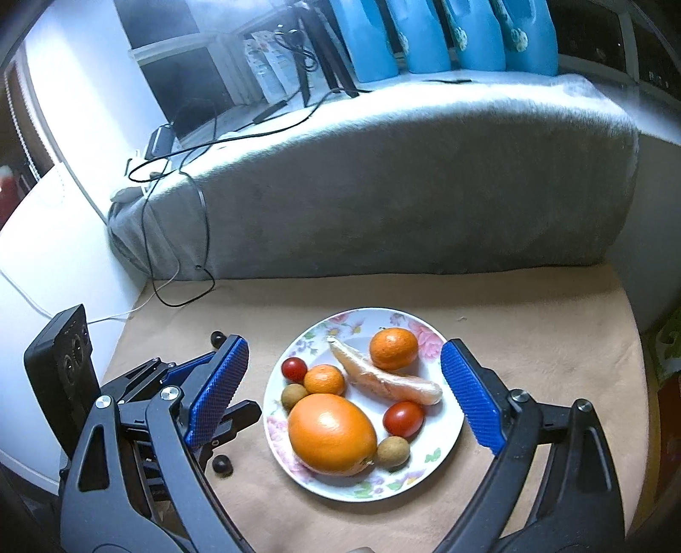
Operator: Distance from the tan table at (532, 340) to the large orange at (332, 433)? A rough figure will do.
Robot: I'd say 20 cm.
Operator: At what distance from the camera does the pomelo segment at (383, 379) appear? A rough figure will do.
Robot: About 19 cm from the camera.
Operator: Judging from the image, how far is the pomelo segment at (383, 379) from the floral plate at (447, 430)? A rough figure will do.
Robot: My estimate is 7 cm.
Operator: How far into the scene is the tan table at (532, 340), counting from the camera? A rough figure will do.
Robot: 19 cm or so.
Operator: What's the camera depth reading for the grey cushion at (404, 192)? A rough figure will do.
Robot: It's roughly 22 cm from the lens.
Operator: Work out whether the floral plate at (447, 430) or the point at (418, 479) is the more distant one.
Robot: The floral plate at (447, 430) lies farther out.
